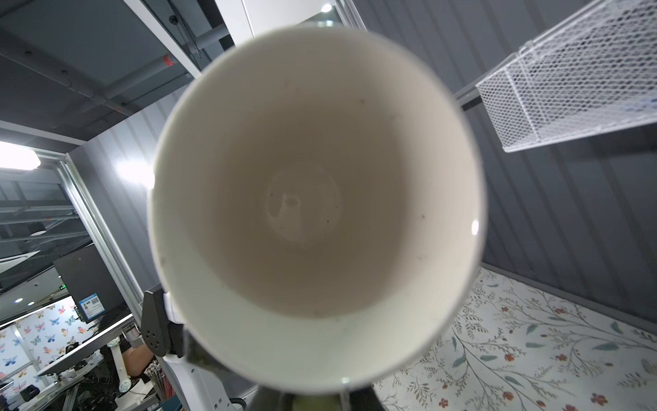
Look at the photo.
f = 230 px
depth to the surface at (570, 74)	246 mm.
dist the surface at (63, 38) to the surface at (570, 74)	2763 mm.
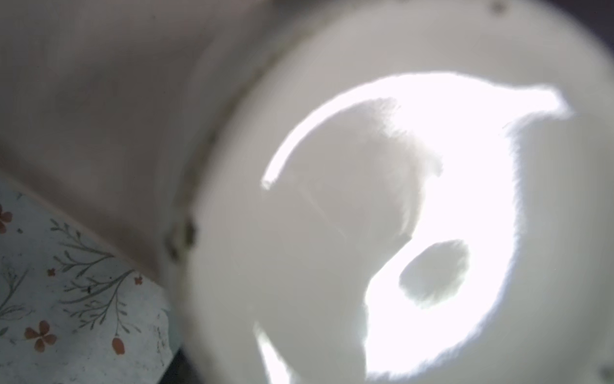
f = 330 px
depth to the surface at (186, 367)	74 mm.
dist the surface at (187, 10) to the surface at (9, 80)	77 mm.
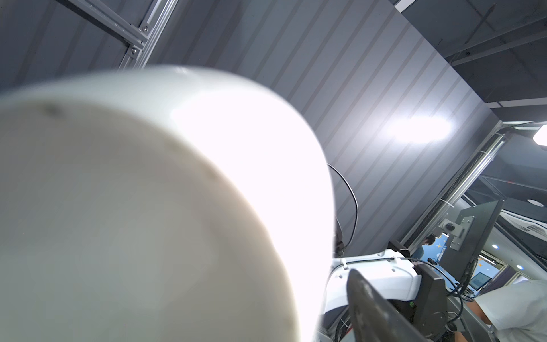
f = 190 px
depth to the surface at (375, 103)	587 mm.
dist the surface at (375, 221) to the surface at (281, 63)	577 mm.
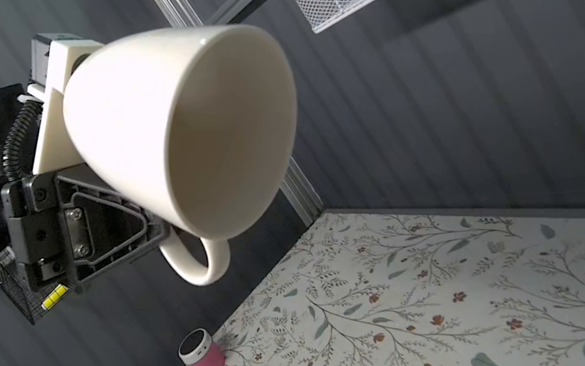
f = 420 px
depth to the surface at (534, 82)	565 mm.
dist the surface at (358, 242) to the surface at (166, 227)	636 mm.
